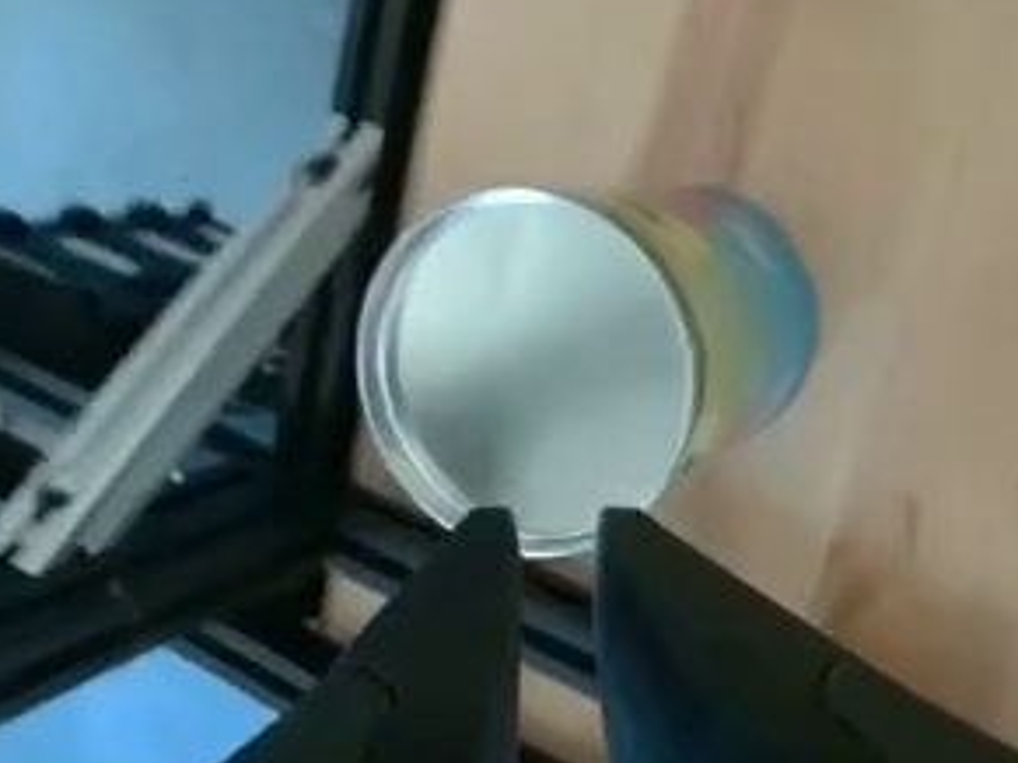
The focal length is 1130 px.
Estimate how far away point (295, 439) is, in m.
0.336
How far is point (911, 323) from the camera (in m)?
0.259
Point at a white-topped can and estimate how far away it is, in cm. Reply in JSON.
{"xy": [533, 379], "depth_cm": 20.0}
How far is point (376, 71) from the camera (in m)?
0.313
